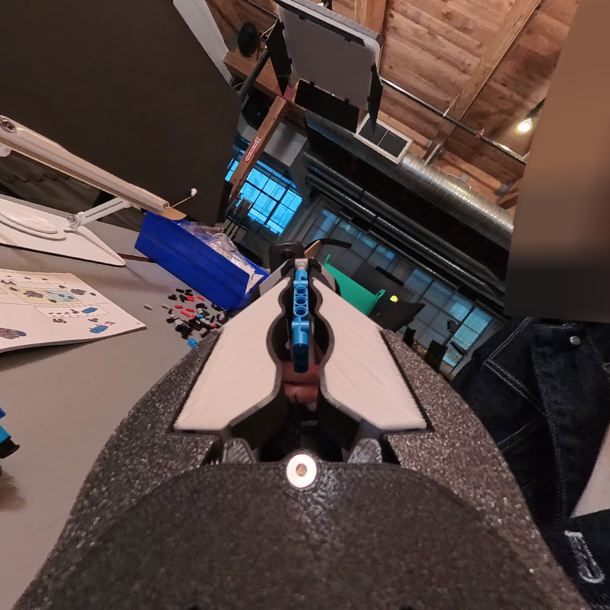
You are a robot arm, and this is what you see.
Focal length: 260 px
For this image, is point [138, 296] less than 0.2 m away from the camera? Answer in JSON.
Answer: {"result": false}
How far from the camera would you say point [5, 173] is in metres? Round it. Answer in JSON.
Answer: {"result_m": 2.06}
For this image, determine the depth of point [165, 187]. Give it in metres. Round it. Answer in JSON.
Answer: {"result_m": 0.44}
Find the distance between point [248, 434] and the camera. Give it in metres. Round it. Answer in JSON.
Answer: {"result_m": 0.07}
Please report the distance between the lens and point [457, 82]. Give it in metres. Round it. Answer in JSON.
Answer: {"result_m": 2.78}
